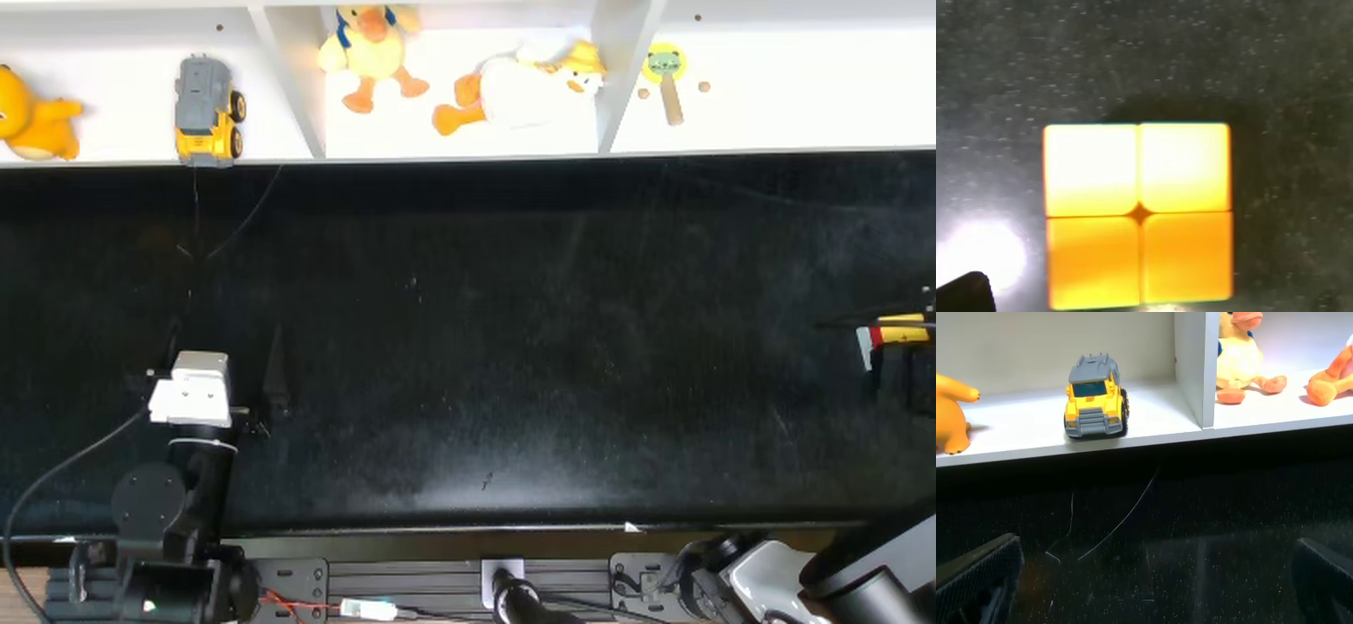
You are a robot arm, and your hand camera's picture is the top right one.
What's the lateral misalignment of the cube seen at <1138, 214> relative to the jaws?
1.0 centimetres left
How far ahead along the tool axis is the cube seen at <1138, 214> from the TCP?
1.3 centimetres
